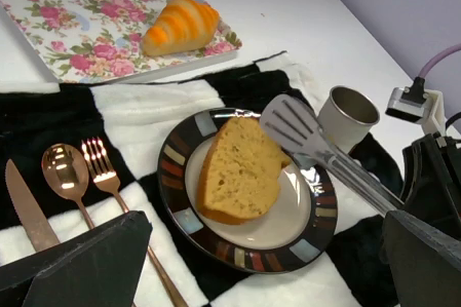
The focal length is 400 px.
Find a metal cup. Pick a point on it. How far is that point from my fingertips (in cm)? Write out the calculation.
Where the fingertips would meet: at (264, 219), depth ~ 14.9 cm
Metal cup: at (346, 117), depth ~ 51.7 cm
Forward = object depth - fingertip depth = 51.7 - 14.9 = 36.8 cm
Right of the fingertips ~ 9.1 cm
Down from the fingertips ~ -9.0 cm
Straight-line distance = sqrt(forward**2 + right**2 + down**2) = sqrt(36.8**2 + 9.1**2 + (-9.0)**2) = 39.0 cm
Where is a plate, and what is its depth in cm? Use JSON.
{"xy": [280, 241], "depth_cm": 45.3}
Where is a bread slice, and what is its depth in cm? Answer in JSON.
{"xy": [243, 163], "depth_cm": 45.3}
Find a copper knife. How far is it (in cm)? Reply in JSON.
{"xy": [38, 230], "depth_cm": 34.5}
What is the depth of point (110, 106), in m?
0.447
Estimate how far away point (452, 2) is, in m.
0.784
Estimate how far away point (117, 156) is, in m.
0.427
